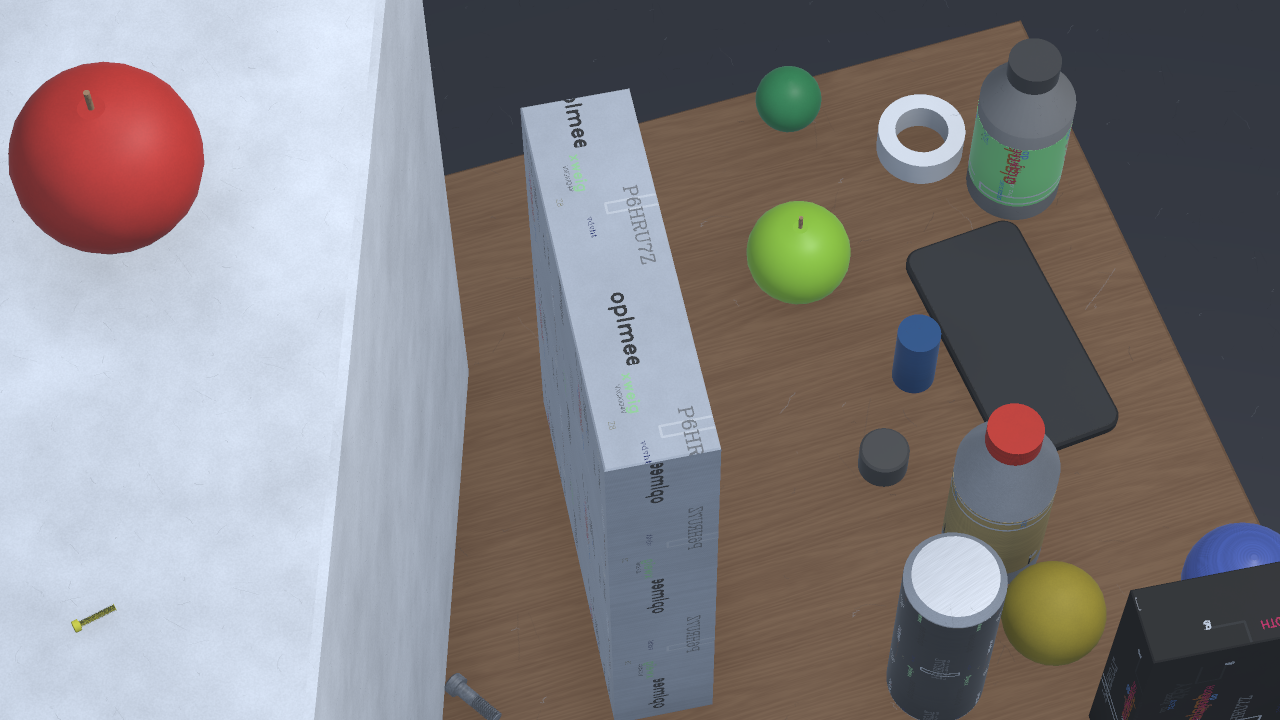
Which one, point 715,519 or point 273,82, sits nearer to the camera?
point 273,82

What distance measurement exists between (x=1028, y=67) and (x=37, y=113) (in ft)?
2.249

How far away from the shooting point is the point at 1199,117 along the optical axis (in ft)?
8.535

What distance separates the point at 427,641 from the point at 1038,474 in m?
0.331

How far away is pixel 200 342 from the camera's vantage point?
1.116 metres

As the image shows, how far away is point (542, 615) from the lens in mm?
1578

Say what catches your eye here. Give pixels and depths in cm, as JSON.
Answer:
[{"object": "bottle", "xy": [1021, 132], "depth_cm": 162.6}, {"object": "bolt", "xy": [91, 618], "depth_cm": 105.4}]

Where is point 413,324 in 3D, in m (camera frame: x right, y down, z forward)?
(-0.107, -0.017, 1.344)

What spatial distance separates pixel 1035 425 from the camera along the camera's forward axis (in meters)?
1.483

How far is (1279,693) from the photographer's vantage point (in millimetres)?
1458

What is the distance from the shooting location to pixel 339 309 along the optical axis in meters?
1.123

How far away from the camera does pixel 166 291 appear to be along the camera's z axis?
3.699ft

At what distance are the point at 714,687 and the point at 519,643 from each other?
0.362 ft

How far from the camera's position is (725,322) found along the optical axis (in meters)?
1.669

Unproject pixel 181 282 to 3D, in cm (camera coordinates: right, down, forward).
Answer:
(-18.2, -3.1, 112.9)

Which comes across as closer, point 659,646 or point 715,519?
point 715,519

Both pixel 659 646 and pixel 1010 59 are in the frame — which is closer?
pixel 659 646

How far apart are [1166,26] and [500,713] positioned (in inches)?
52.92
